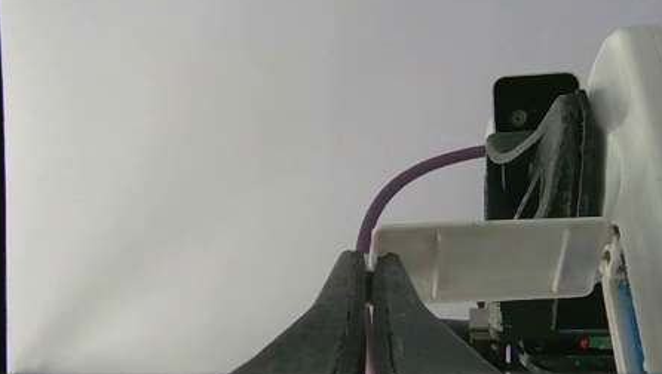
Okay, how far behind pixel [543, 92] does pixel [190, 189] sit? Roughly is fine.

Roughly 42 cm.

Could you estimate how far pixel [512, 208] is from the camera? Roughly is fine.

I'd estimate 24 cm.

Check whether the distance from the camera to pixel [557, 126] is below 7.2 cm.

no

What's the depth of pixel [201, 322] in this frame? Roughly is fine.

Pixel [201, 322] sits about 78 cm away.

I'd like to know the distance between pixel [543, 92] and pixel [181, 291]. Roughly is fine.

~57 cm

does pixel [181, 291] sit closer to the lens than pixel [218, 61] does

no

How far is it from pixel [218, 61] over to pixel [201, 322]? Roughly is fine.

I get 32 cm.

